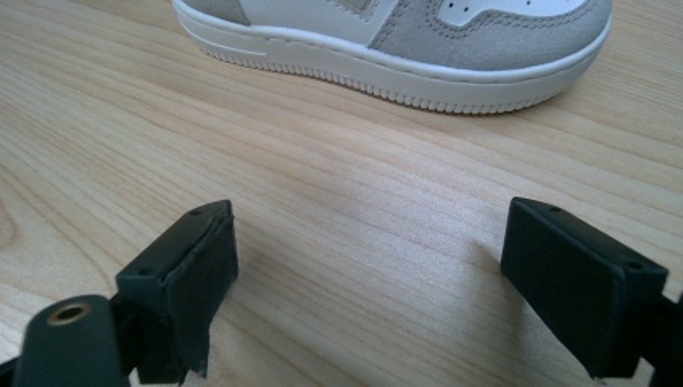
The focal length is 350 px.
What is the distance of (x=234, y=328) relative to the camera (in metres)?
0.097

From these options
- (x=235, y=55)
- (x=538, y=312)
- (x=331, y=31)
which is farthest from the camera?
(x=235, y=55)

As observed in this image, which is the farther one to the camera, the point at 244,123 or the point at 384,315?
the point at 244,123

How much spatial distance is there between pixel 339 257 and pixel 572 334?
6.1 centimetres

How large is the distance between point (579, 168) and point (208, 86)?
0.144 meters

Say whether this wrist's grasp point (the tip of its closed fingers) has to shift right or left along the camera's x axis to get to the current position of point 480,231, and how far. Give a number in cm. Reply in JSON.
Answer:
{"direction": "right", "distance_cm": 3.6}

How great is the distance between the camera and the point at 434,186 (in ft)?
0.393

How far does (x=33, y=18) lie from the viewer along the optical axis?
0.162m

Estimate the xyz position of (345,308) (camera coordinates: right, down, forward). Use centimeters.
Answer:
(0.2, 3.3, 10.0)

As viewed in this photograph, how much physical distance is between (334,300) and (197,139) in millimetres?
77

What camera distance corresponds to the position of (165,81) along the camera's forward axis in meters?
0.143

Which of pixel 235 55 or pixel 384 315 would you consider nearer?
pixel 384 315

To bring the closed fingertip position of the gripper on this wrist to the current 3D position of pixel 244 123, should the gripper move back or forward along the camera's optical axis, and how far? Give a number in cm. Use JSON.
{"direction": "forward", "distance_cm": 2.0}

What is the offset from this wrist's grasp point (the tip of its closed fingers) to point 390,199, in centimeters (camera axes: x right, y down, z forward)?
(0.8, -0.7, 0.5)

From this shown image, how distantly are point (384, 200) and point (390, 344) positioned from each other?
0.044 metres

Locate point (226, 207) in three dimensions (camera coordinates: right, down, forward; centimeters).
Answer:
(-2.8, 0.3, 8.6)

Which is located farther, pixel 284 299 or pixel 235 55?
pixel 235 55

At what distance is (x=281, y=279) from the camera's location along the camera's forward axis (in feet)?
0.340

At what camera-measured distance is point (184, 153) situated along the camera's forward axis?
0.126 meters

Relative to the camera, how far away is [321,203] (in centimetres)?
11.6

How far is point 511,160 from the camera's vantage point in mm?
125

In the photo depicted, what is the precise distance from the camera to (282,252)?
0.108m

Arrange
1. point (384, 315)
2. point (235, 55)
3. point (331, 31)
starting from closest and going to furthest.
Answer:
point (384, 315)
point (331, 31)
point (235, 55)

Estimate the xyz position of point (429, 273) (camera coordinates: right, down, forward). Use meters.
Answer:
(0.027, 0.024, 0.105)

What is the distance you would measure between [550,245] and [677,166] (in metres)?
0.094

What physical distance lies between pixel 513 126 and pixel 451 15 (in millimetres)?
50

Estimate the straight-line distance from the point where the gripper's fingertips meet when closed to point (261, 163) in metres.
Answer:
0.043
